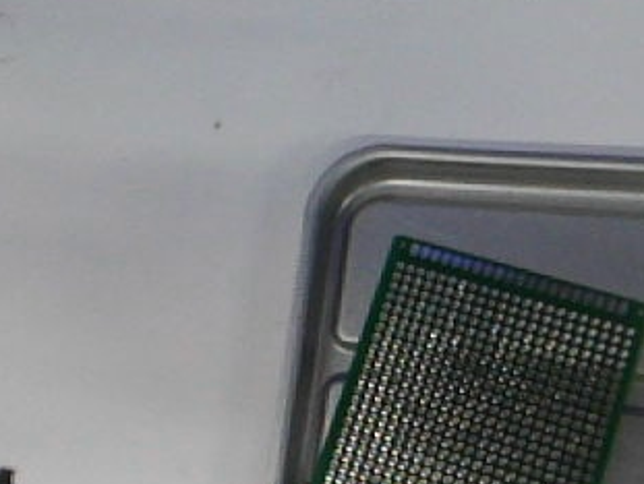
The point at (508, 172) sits 23.3 centimetres from the camera.
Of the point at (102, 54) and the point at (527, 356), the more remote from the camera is the point at (102, 54).
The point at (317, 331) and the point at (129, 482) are 5.8 centimetres apart.
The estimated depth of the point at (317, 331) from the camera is 23.5 centimetres.
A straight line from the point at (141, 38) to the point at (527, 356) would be 13.1 centimetres long.
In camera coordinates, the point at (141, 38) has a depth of 27.0 centimetres.
